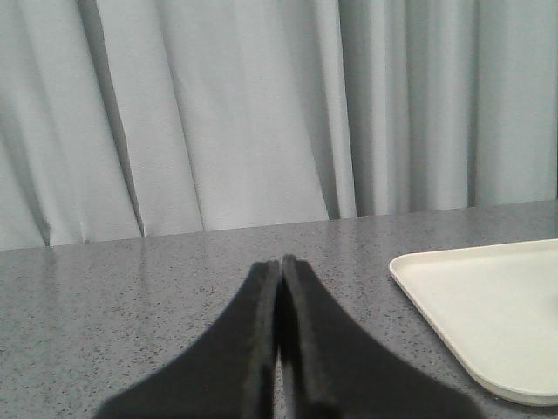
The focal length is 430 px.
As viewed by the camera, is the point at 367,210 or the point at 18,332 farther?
the point at 367,210

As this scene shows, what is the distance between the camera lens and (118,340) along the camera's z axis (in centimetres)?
35.8

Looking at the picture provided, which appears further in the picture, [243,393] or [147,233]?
[147,233]

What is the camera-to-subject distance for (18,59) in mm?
594

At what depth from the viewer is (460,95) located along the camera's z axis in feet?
2.05

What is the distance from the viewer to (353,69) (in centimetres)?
63.3

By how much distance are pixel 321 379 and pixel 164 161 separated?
1.905 feet

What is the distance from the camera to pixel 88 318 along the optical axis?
402mm

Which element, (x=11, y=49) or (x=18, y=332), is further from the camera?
(x=11, y=49)

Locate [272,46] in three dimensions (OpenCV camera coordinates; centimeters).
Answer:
(-1.0, -19.4, 58.2)

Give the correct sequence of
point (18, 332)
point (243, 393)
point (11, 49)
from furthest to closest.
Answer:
point (11, 49) > point (18, 332) > point (243, 393)

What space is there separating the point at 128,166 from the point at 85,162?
0.190ft

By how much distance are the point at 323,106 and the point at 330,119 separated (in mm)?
21

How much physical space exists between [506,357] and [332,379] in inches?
10.98

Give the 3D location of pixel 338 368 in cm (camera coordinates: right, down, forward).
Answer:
(0.9, 2.8, 6.7)

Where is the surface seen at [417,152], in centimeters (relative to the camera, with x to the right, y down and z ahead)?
(21.5, -5.9, 67.1)

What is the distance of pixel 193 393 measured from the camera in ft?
0.20

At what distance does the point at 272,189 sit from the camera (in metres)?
0.63

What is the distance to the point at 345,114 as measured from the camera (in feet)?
2.05

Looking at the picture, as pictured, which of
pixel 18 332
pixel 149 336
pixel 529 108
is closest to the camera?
pixel 149 336

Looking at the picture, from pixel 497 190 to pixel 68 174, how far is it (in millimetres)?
650

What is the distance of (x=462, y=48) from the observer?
2.005 ft

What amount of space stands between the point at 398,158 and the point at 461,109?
11.2cm
